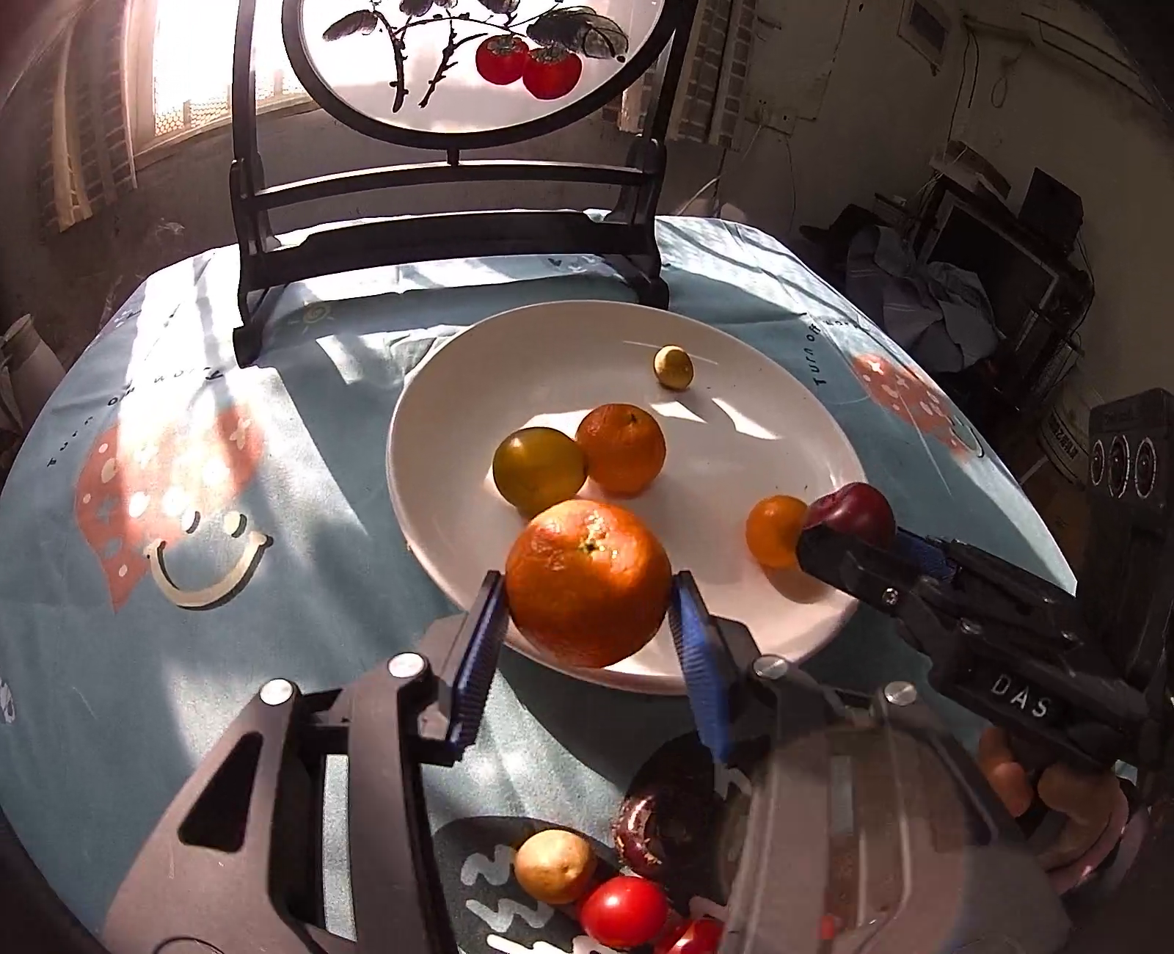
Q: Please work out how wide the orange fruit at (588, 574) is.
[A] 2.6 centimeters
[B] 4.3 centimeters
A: [B] 4.3 centimeters
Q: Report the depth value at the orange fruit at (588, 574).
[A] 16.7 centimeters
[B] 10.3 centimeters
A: [B] 10.3 centimeters
